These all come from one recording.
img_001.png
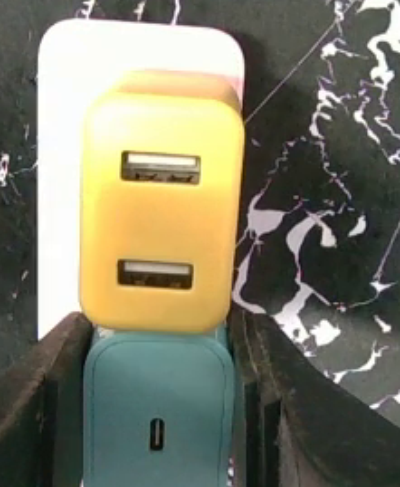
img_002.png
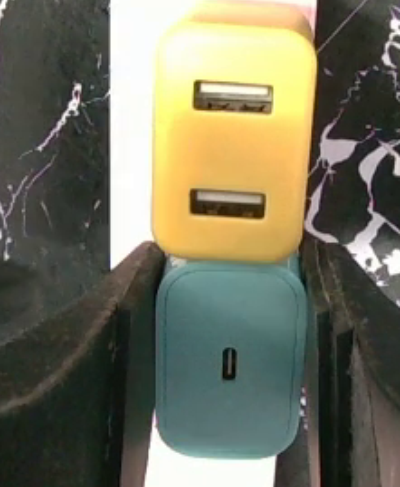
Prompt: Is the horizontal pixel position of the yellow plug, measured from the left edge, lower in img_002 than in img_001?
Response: no

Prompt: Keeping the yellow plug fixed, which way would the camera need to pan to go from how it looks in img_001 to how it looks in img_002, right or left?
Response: left

